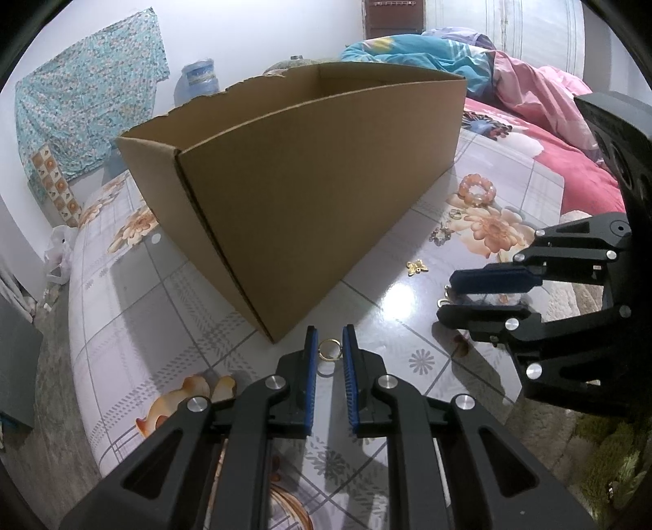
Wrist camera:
Operator: How far does the camera sit from the surface at <115, 228>? No need to be exact.
Robot: 248mm
Operator: More than 100mm between the camera and the surface at <494, 301>? Write 1 for yes and 0 for no.
Robot: 1
Operator: Give me the depth of the surface at <509, 304>. No need to be exact.
Robot: 139mm
Operator: Camera-to-surface at <245, 394> range? No need to be exact.
Robot: 70mm
Operator: Guess how far the surface at <390, 162> is from the lens. No need to be exact.
Robot: 133mm
Operator: In three-dimensional space, how far apart are the surface at <509, 304> and the surface at <196, 351>? No need to be exact.
Robot: 211mm
Operator: how far away is the surface at <285, 482> from the camera in this shot
No need to be exact.
Robot: 88mm
Operator: please estimate depth for the surface at <196, 351>
No need to be exact.
Robot: 137mm
